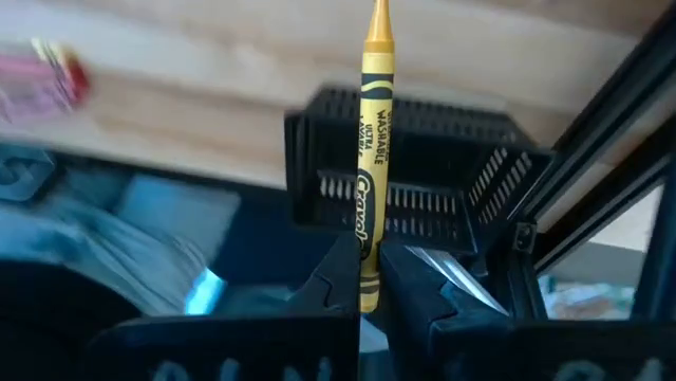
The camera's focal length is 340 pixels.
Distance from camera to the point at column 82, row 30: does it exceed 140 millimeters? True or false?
true
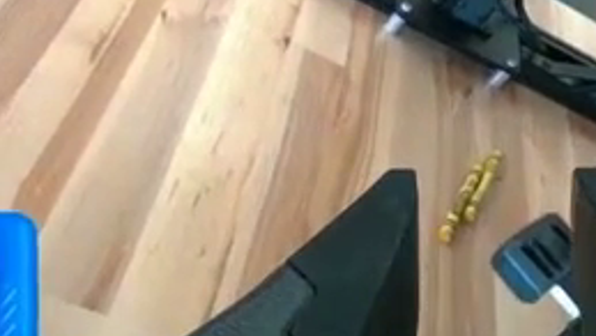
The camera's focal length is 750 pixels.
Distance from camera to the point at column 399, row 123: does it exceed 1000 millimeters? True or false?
false
